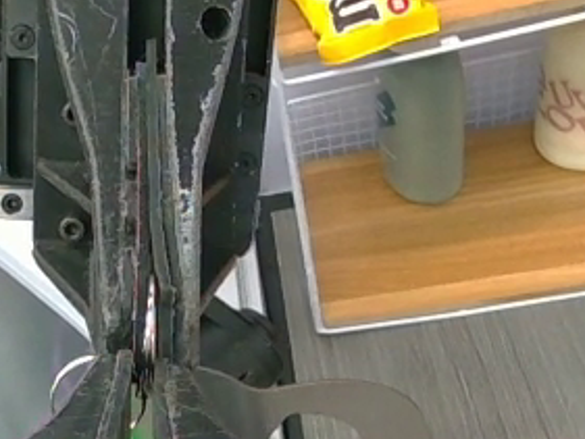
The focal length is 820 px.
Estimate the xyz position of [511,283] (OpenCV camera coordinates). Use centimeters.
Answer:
(16.0, 4.9, 64.1)

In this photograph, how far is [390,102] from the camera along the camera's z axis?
0.649 metres

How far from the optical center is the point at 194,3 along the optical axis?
0.186m

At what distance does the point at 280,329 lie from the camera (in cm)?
65.4

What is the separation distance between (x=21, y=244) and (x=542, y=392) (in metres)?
0.368

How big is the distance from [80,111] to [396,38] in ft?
1.047

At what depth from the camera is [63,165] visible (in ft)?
0.665

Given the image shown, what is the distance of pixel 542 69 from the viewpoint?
0.679 meters

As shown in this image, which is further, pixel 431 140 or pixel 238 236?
pixel 431 140

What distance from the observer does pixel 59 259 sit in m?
0.206

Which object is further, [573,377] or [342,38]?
[573,377]

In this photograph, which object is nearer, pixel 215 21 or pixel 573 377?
pixel 215 21

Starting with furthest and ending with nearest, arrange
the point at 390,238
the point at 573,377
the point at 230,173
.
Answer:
the point at 390,238 > the point at 573,377 > the point at 230,173

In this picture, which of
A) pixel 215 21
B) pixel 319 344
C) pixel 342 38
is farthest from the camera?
pixel 319 344

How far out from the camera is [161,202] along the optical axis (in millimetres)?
161

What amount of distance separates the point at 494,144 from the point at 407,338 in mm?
209

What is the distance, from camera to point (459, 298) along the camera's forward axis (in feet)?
2.097

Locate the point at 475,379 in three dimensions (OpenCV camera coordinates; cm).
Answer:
(12.8, 11.5, 60.0)

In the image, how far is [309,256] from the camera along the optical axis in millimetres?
672

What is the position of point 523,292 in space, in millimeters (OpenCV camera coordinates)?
(168, 55, 638)

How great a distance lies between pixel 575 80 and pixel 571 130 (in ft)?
0.152

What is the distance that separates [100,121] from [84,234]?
0.151 feet

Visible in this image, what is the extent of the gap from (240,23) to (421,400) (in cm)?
44.3
